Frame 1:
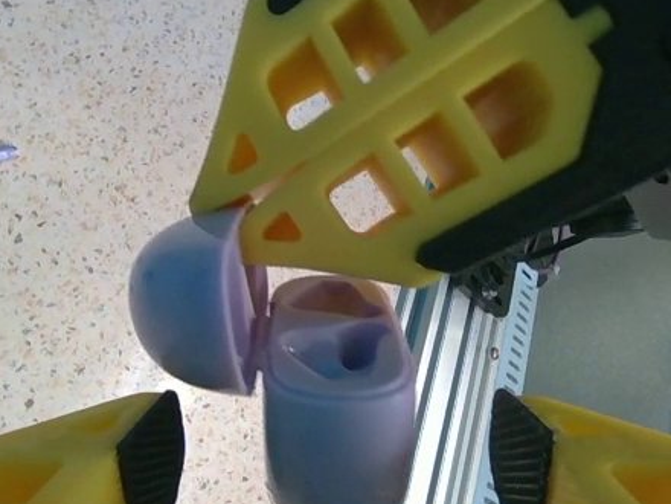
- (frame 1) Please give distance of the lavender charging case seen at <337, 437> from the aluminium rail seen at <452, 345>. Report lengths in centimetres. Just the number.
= 40
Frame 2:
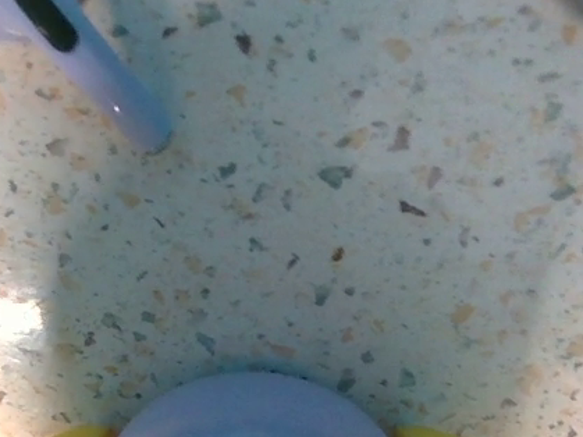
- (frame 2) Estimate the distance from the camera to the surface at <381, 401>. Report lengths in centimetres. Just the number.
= 9
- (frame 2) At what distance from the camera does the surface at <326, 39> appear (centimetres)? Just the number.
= 7
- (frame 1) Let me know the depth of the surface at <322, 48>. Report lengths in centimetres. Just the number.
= 8
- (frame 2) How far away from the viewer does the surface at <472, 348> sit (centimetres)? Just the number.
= 9
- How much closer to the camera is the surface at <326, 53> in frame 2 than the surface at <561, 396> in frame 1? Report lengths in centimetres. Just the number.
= 49
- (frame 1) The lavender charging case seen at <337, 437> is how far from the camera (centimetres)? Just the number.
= 7
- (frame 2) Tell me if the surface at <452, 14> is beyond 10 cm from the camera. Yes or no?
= No.
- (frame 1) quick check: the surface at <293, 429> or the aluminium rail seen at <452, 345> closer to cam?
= surface at <293, 429>
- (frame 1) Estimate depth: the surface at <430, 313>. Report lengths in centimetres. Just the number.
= 45
